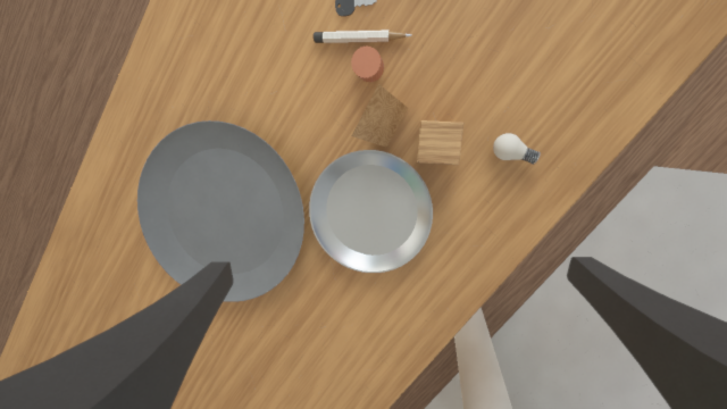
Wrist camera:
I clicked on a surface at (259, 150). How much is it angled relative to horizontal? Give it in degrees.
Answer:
23 deg
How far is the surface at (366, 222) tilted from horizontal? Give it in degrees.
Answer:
0 deg
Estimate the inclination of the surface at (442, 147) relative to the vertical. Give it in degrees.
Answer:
90 deg
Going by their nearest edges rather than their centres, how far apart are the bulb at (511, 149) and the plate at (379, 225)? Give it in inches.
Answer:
3in
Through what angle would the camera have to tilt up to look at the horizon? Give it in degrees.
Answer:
75 deg
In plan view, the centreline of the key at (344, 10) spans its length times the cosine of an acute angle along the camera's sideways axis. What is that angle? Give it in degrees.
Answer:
4 deg
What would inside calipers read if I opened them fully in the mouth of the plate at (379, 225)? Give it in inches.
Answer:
5in
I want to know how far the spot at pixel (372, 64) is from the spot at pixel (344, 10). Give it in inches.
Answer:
3in
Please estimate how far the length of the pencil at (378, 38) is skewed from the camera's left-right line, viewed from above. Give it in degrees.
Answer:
2 deg
